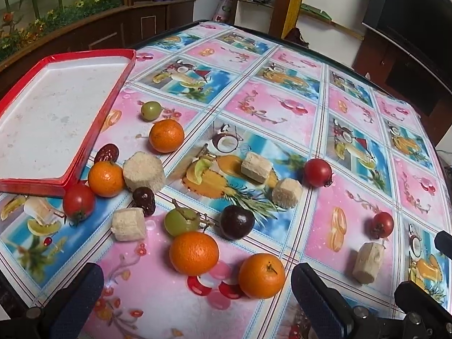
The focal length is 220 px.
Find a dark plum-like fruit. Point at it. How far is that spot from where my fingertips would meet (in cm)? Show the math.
Where the fingertips would meet: pixel (197, 257), depth: about 13.1 cm
Dark plum-like fruit: pixel (237, 221), depth: about 16.9 cm
Ahead = object depth - fingertip depth = 16.9 - 13.1 = 3.8 cm
Right of the fingertips: about 3.0 cm
Down from the fingertips: about -1.8 cm
Distance = sqrt(ahead^2 + right^2 + down^2) = sqrt(3.8^2 + 3.0^2 + (-1.8)^2) = 5.2 cm
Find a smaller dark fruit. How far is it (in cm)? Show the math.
Pixel: (142, 196)
Edges: (139, 187), (150, 215)
Span in the image = sqrt((150 - 139)^2 + (215 - 187)^2) = 30 px
True span: about 2.5 cm
Distance = focal length * true span / span in the image = 220 * 2.5 / 30 = 18.3 cm
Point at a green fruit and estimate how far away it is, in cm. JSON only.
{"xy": [150, 110], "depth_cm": 24.4}
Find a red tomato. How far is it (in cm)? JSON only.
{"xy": [80, 198], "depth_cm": 16.5}
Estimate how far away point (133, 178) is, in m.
0.18
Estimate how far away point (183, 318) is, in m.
0.14
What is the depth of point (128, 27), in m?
1.03
